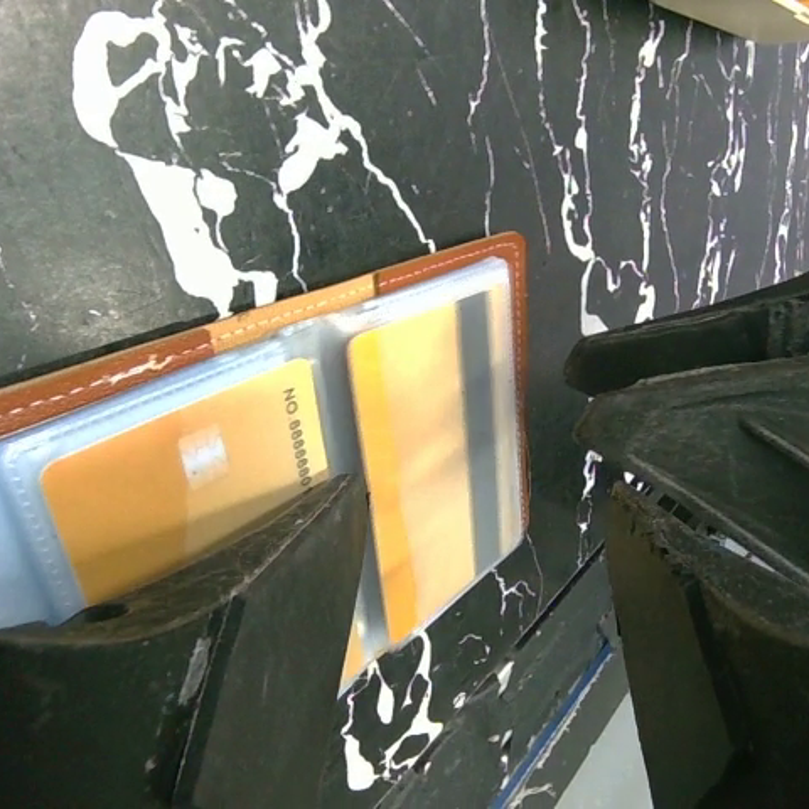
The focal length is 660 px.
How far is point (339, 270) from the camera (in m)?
0.148
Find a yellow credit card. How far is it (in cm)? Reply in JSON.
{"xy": [140, 501], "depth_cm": 11.1}
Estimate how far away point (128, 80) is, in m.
0.105
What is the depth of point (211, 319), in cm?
12.6
